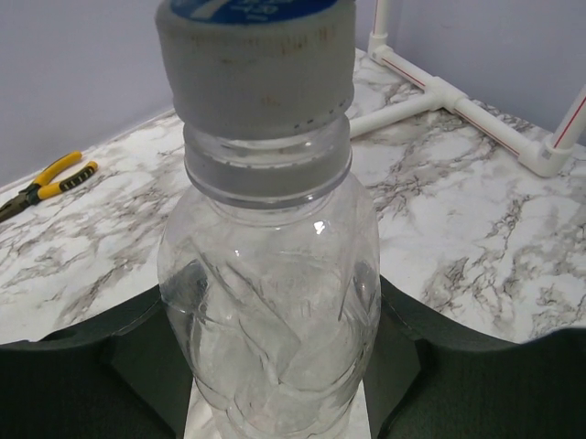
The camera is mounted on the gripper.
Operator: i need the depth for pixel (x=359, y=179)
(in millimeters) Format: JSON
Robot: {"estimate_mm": 490}
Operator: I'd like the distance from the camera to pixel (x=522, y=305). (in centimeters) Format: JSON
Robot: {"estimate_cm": 36.7}
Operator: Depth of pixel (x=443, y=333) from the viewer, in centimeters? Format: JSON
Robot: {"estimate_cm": 7.5}
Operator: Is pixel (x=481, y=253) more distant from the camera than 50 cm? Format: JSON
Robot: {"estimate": false}
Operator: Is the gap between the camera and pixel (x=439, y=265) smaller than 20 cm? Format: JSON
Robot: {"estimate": false}
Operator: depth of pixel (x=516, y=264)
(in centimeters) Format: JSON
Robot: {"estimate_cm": 39.8}
